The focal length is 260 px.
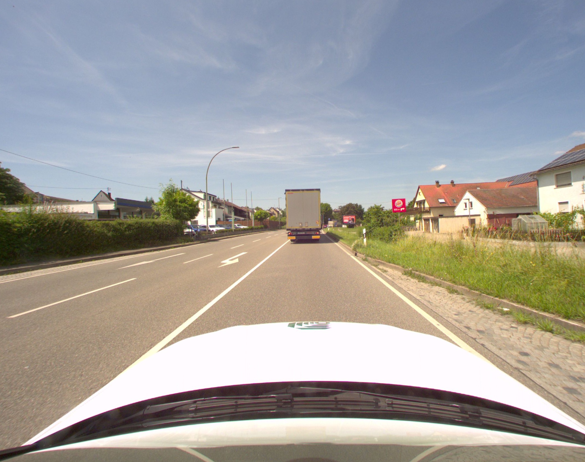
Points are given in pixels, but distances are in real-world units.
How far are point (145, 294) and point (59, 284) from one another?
3.40 meters

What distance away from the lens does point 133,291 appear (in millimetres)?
6354

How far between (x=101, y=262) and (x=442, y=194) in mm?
55455

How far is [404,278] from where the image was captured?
701cm

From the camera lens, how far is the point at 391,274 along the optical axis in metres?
7.59

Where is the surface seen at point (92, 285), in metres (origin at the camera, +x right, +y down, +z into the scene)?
(-5.28, 1.41, 7.21)

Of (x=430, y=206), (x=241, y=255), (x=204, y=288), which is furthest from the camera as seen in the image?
(x=430, y=206)

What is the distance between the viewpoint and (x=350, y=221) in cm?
7633

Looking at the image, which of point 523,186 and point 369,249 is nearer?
point 369,249

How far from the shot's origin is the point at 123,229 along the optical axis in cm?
1596

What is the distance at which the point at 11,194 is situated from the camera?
128 ft

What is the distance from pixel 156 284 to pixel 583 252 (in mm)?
9174

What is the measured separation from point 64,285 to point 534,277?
36.5 feet

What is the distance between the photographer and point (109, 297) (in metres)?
5.91

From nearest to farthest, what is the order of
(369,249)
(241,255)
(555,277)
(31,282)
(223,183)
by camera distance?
(555,277) < (31,282) < (369,249) < (241,255) < (223,183)

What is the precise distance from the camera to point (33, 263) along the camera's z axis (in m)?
11.3

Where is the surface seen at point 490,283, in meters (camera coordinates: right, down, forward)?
(4.01, 1.04, 5.08)

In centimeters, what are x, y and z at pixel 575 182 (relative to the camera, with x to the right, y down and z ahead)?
(2620, -440, 2259)

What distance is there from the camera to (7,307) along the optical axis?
18.0ft

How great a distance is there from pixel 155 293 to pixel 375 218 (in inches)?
968

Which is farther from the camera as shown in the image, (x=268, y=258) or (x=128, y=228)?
(x=128, y=228)

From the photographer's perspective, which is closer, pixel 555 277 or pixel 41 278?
pixel 555 277

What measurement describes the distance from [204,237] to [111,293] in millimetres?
20548
